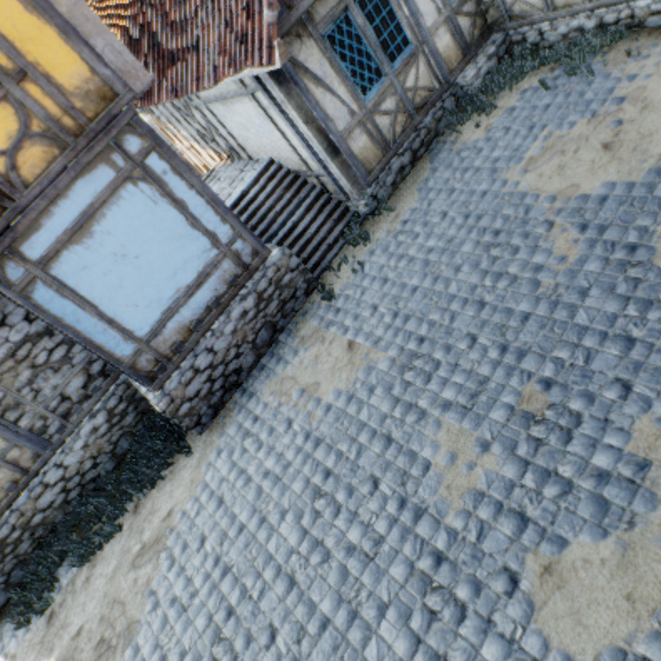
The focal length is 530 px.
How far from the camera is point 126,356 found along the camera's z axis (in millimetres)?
8368

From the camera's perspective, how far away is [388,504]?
604 centimetres

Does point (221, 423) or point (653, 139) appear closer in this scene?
point (653, 139)

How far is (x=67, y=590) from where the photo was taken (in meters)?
8.74

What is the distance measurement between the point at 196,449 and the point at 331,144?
565cm

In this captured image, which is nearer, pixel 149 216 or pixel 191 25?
pixel 149 216

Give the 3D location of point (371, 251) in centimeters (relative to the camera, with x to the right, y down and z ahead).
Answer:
(75, -138, 938)

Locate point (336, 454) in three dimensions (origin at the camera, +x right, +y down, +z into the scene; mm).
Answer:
(99, 1640, 6986)

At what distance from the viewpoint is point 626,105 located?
765cm

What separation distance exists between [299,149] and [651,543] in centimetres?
807

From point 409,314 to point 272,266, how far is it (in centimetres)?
267

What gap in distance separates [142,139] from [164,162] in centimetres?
41

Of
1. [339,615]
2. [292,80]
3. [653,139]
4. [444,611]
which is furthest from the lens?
[292,80]

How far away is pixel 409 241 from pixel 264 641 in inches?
241

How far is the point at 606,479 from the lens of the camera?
4750 millimetres

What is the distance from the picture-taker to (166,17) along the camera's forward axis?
983 cm

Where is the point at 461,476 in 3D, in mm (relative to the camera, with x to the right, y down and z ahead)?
(1441, 1593, 5684)

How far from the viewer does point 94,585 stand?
8.41 m

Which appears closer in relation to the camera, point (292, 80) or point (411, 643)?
point (411, 643)

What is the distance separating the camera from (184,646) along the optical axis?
6.60 m

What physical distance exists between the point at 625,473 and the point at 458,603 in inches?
77.7

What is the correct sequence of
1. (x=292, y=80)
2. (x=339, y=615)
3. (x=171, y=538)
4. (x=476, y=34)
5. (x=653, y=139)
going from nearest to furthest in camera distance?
(x=339, y=615) < (x=653, y=139) < (x=171, y=538) < (x=292, y=80) < (x=476, y=34)

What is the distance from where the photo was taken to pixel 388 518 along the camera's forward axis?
5.93 metres
